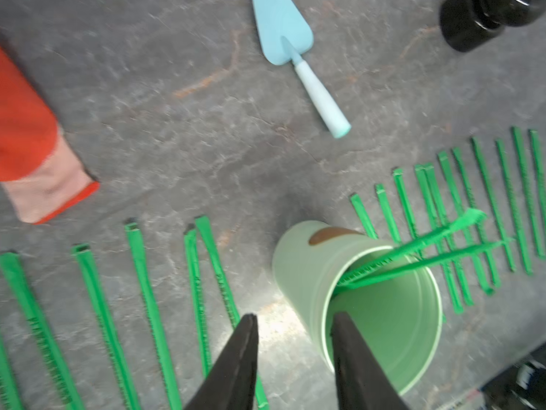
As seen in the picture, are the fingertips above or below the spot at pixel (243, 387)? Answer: above
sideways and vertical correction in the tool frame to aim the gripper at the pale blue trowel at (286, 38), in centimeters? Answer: left by 0.6 cm, up by 10.4 cm
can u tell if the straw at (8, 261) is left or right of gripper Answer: left
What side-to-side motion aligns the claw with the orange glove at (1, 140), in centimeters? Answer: left by 28.0 cm
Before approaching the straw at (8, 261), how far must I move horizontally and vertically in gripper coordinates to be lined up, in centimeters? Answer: left by 27.5 cm, down by 8.0 cm
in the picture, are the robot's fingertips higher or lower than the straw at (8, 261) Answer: lower
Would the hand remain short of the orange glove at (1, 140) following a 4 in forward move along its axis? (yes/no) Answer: yes
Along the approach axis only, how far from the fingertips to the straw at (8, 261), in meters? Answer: 0.121 m
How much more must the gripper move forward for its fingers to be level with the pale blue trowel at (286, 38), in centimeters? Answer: 30.2 cm
